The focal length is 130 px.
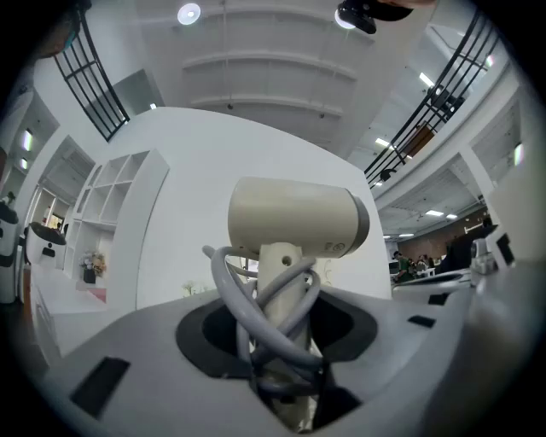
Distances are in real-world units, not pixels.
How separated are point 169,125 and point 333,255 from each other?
2.198 metres

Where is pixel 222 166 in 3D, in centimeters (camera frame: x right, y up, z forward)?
(-42.1, 43.0, 95.2)

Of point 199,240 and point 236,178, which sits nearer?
point 199,240

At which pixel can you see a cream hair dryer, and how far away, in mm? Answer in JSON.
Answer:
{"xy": [293, 224], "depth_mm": 102}

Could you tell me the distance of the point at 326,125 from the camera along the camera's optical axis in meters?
3.381

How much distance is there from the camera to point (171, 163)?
0.950 m

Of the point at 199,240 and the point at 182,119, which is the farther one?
the point at 182,119

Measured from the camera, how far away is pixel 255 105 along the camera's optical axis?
10.200ft

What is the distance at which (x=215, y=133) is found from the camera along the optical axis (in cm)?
112.0

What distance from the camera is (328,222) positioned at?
0.105 m

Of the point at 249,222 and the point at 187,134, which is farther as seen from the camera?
the point at 187,134

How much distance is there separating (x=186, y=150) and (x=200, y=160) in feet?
0.886

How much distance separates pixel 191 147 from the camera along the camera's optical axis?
40.56 inches

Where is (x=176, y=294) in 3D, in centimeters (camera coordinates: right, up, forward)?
(-58.8, -44.8, 59.5)

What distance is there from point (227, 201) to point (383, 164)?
370.2 centimetres

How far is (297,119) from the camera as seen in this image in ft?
10.971

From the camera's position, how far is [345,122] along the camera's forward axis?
320.1 cm

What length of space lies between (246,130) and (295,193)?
143.5cm
